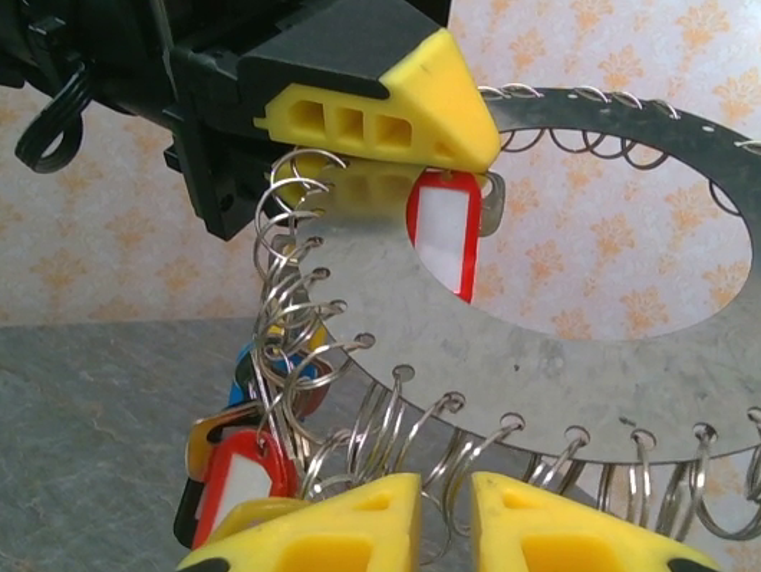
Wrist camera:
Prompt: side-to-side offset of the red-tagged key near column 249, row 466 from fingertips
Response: 4.6 centimeters left or so.

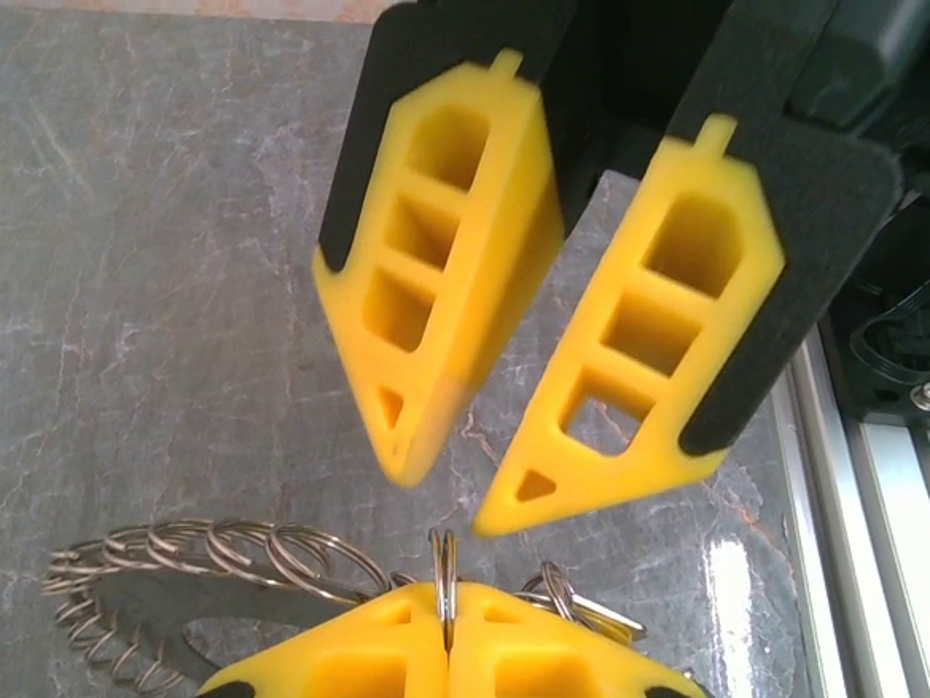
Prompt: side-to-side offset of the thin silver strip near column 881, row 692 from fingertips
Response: 16.1 centimeters right or so.

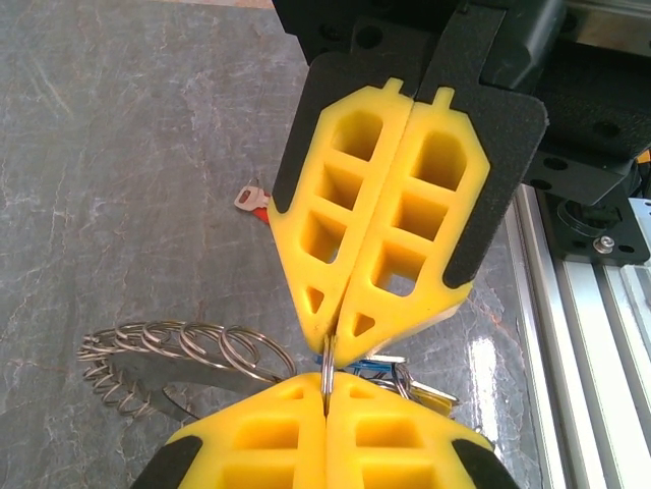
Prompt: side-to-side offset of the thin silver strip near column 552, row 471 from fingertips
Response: 12.8 centimeters right or so.

